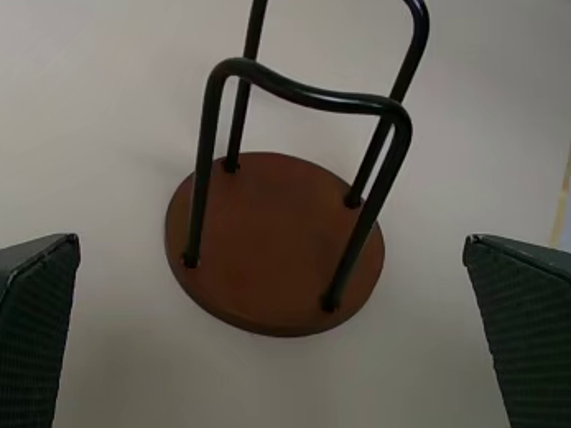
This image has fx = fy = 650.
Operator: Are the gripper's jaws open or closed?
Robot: Open, with a wide gap.
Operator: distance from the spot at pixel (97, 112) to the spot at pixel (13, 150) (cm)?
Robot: Roughly 4.7 cm.
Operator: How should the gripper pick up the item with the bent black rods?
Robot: Close the jaws firmly around one of the black rods and lift it straight up, keeping it level.
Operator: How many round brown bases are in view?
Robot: There is one round brown base.
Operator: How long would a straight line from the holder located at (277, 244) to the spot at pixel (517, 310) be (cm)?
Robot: Best guess: 18.0 cm.
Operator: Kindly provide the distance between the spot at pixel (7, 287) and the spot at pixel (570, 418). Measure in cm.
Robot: ~6.7 cm
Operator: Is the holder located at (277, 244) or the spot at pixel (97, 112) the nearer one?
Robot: The holder located at (277, 244), I think.
